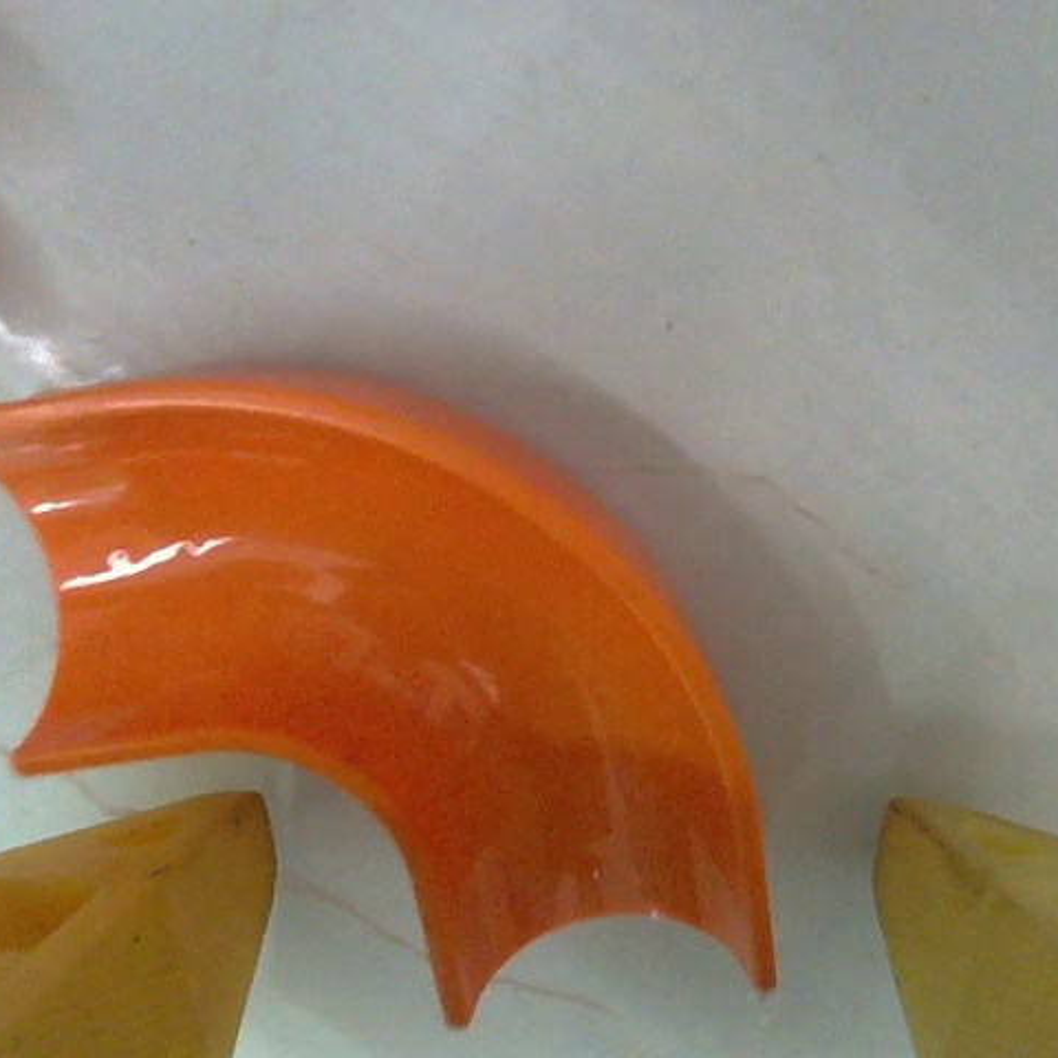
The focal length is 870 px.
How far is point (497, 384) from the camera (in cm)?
8.3
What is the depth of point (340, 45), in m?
0.076
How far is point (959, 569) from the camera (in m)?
0.088
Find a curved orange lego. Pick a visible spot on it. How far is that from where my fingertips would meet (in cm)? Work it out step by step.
Where the fingertips would meet: at (579, 838), depth ≈ 9.4 cm
Curved orange lego: at (417, 662), depth ≈ 8.0 cm
Ahead = object depth - fingertip depth = 8.0 - 9.4 = -1.4 cm
Right of the fingertips ≈ -1.5 cm
Down from the fingertips ≈ -2.1 cm
Distance = sqrt(ahead^2 + right^2 + down^2) = sqrt((-1.4)^2 + (-1.5)^2 + (-2.1)^2) = 2.9 cm
